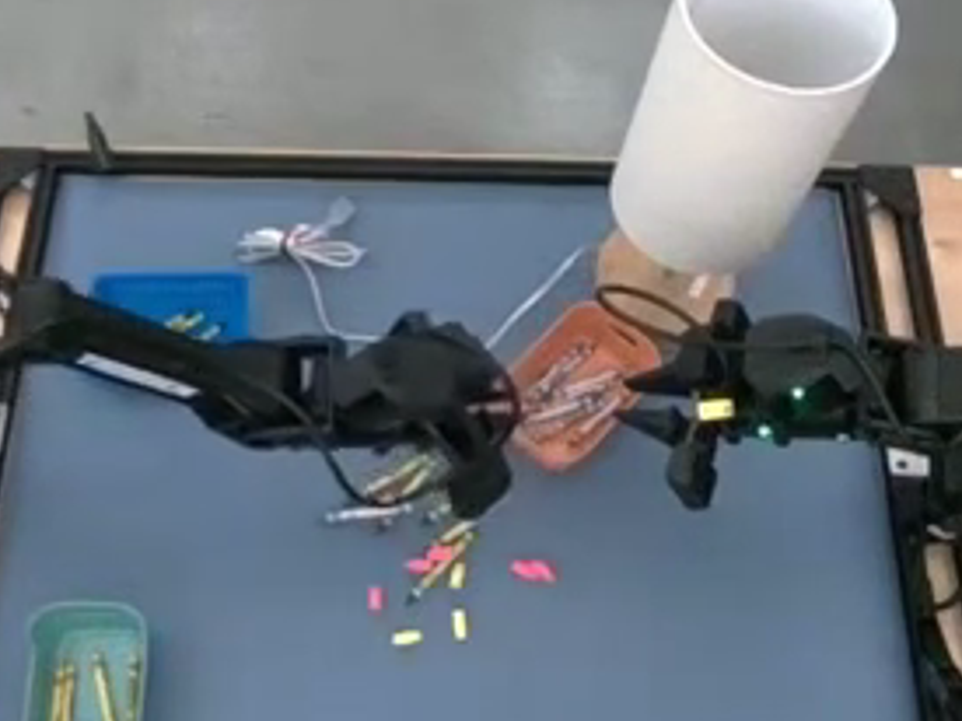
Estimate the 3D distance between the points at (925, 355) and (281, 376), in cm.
47.4
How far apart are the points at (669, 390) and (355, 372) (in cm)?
31.9
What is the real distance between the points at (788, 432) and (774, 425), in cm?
1.2
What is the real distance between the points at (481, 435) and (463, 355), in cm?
7.7
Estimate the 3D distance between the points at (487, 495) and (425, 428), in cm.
7.3
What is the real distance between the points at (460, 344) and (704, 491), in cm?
22.6
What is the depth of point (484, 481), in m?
0.874
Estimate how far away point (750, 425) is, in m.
0.890
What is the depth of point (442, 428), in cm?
90.8
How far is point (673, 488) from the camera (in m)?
0.883
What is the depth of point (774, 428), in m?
0.880
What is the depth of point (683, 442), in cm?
88.3
